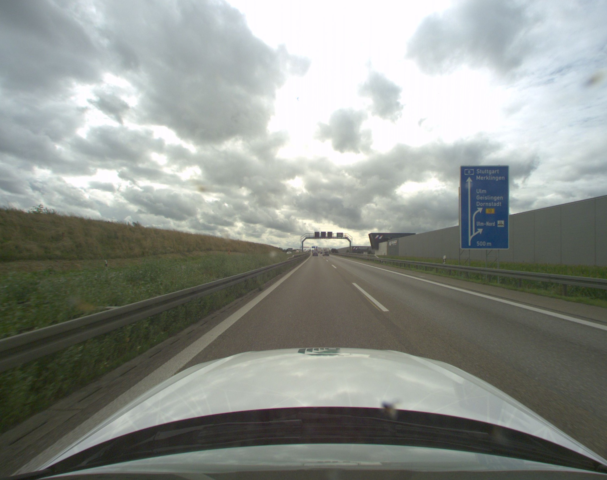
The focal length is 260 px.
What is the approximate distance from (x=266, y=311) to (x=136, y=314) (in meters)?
3.18

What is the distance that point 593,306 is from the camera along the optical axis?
22.3 feet

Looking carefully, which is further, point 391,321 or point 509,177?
point 509,177

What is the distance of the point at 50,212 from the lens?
3065 cm

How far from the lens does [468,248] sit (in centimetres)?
1734

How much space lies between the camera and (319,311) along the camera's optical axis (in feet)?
21.7

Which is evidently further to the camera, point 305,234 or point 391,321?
point 305,234

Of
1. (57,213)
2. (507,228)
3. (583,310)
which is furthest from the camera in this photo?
(57,213)

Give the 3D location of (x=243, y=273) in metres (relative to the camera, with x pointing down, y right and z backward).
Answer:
(1.28, -2.27, -9.91)

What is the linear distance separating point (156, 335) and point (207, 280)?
2.29 meters

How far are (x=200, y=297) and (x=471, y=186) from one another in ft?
62.0

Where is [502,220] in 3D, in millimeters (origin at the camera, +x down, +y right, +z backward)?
(-1340, 13868, -17310)

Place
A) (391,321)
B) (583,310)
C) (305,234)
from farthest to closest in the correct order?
(305,234) > (583,310) > (391,321)

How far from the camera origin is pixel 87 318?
3276mm

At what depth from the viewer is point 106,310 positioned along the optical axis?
3.74 metres

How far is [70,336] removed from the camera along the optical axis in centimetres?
307

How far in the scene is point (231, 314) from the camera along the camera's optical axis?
6.56 metres

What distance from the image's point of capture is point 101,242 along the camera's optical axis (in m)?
31.1

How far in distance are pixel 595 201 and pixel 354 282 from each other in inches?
2761

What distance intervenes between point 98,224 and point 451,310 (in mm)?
41334

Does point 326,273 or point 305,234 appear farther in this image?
point 305,234

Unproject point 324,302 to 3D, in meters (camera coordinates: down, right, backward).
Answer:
(1.89, 0.66, -7.72)

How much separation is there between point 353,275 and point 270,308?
406 inches
